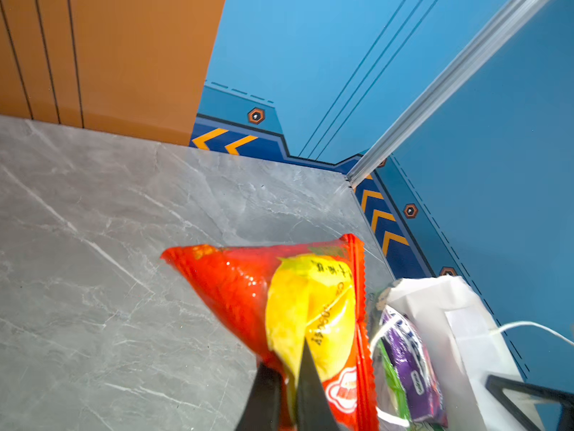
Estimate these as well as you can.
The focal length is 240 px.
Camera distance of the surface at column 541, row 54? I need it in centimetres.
Estimated at 51.8 cm.
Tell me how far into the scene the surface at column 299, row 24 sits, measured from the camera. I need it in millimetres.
455 mm from the camera.
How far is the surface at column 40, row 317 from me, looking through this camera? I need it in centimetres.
About 31.0 cm.
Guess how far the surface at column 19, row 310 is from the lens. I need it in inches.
Its depth is about 11.9 in.
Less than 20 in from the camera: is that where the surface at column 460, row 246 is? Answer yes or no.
No.
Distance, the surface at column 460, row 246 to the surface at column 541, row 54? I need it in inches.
Around 17.0 in.
